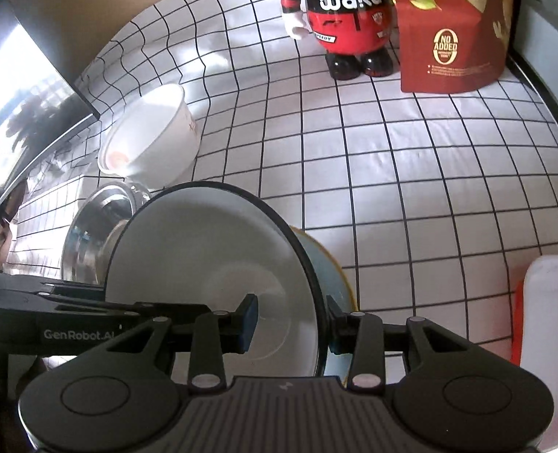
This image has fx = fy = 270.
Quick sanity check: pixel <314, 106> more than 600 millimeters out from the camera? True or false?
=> false
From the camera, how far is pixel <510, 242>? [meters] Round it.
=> The depth is 0.19 meters.
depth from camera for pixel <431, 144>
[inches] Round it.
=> Its depth is about 10 inches.
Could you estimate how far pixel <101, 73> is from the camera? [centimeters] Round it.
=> Estimated at 36 centimeters.
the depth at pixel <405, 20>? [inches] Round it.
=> The depth is 7 inches.
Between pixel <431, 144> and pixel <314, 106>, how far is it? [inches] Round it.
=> It comes to 6 inches.
